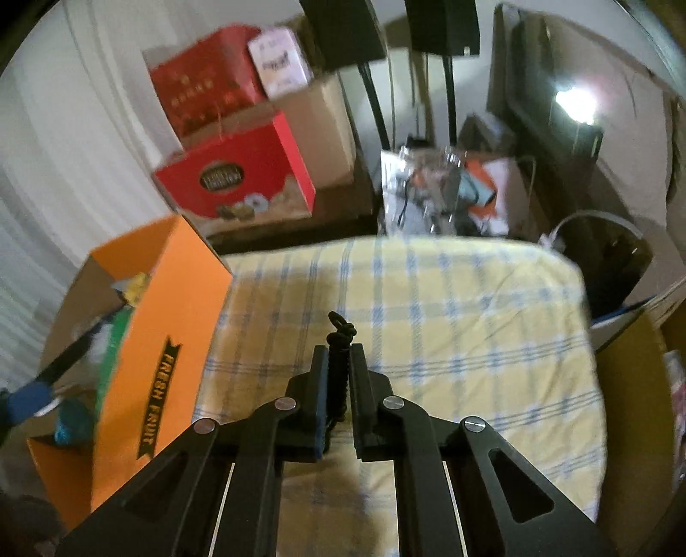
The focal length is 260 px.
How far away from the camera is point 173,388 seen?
0.166 meters

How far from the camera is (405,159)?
0.525 metres

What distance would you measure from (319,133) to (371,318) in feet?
1.536

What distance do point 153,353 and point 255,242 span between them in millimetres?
483

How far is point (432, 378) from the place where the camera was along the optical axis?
16.3 centimetres

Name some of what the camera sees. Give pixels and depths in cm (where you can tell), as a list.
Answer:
- yellow checked cloth (450, 308): 18.9 cm
- black braided cord (339, 373)
- orange cardboard fruit box (168, 300): 17.1 cm

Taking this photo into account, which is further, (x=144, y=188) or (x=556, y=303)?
(x=144, y=188)

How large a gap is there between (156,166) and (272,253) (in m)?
0.510

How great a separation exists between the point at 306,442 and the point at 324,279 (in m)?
0.177

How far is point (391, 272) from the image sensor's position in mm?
221

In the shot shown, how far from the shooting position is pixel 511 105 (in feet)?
1.664

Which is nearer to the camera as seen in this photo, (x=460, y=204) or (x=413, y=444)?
(x=413, y=444)

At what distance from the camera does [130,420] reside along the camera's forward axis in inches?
4.62

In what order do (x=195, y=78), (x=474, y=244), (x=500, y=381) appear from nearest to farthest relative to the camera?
(x=500, y=381) → (x=474, y=244) → (x=195, y=78)

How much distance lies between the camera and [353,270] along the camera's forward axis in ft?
0.763

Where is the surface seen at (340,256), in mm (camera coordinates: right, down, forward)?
(3, -27, 246)

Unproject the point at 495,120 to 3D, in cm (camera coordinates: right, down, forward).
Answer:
(48.7, -50.4, 58.3)

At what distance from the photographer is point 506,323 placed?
168 mm
